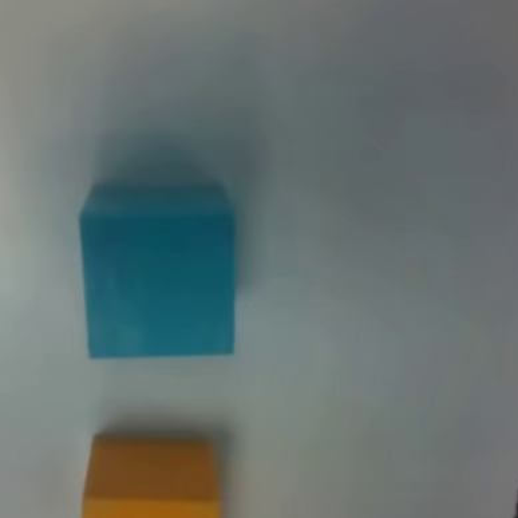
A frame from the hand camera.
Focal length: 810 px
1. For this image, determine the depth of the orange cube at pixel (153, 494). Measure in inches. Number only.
9.5
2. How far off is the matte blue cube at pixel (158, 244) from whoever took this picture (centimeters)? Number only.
21.5
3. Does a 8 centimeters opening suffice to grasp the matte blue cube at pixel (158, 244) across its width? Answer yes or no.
Yes.
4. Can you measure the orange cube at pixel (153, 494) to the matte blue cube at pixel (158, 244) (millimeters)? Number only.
76
